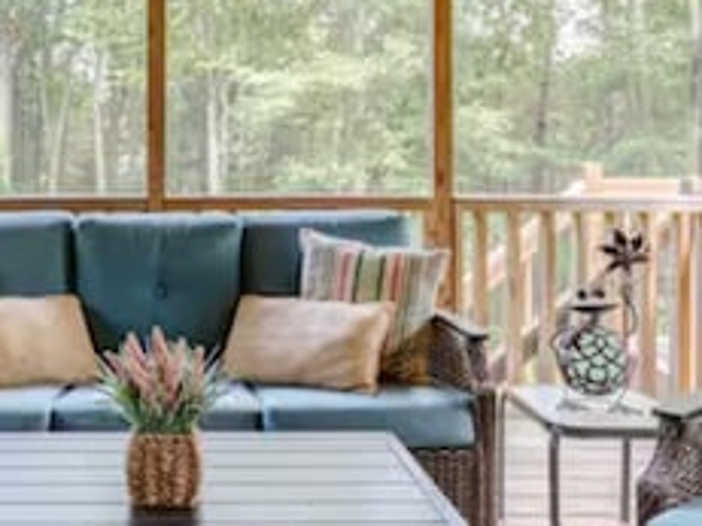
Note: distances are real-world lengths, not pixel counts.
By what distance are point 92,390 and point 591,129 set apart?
3.09m

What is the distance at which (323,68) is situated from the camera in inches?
212

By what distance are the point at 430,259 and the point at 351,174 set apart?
166 cm

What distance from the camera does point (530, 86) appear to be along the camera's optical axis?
560 centimetres

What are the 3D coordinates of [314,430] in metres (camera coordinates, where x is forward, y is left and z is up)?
(3.45, 0.12, -0.49)

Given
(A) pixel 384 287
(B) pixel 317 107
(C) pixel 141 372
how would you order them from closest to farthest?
(C) pixel 141 372 → (A) pixel 384 287 → (B) pixel 317 107

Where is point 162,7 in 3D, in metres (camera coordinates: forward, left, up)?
(5.10, 0.87, 1.19)

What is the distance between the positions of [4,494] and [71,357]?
1149mm

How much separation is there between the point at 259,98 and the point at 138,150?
63 centimetres

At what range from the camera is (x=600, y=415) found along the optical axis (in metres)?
3.65

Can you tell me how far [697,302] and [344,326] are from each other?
249cm

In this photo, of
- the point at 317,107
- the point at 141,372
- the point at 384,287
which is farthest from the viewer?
the point at 317,107

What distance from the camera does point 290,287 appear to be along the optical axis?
3.95 meters

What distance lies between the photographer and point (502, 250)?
5615 millimetres

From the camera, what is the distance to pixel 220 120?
208 inches

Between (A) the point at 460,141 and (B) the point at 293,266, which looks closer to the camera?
(B) the point at 293,266

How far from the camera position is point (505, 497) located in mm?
4345

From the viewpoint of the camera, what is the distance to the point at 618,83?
5682mm

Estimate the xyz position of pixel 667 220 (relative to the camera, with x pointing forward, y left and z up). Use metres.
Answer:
(5.56, -1.46, 0.22)

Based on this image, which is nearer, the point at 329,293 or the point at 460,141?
the point at 329,293

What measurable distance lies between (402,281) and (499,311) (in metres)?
2.01

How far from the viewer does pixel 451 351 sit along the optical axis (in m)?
3.72

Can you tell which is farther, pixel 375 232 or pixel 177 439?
pixel 375 232
